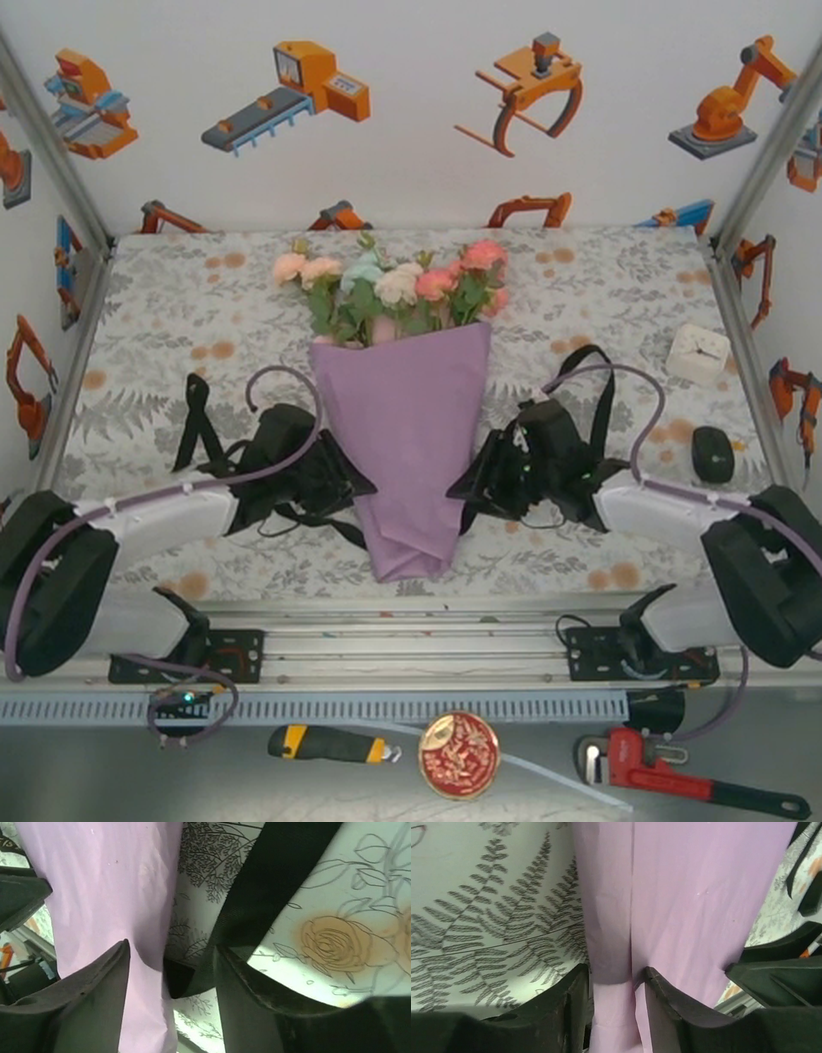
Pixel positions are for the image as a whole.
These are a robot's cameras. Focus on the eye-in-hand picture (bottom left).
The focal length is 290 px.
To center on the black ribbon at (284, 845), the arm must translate right.
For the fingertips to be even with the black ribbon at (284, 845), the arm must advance 1.3 centimeters.
